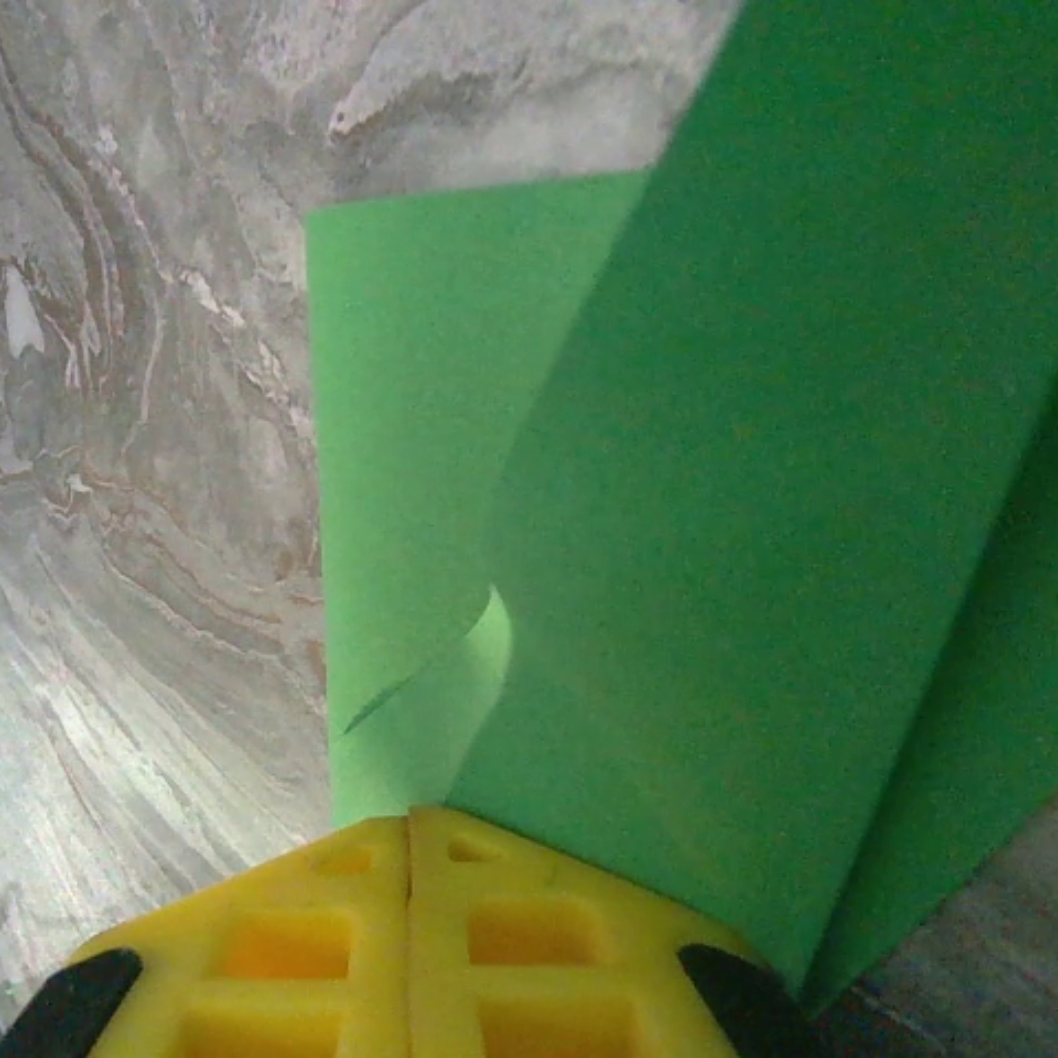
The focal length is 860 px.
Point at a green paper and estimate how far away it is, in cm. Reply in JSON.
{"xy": [675, 446], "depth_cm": 6.2}
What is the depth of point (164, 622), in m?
0.145
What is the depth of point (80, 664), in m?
0.186
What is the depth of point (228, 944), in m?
0.069
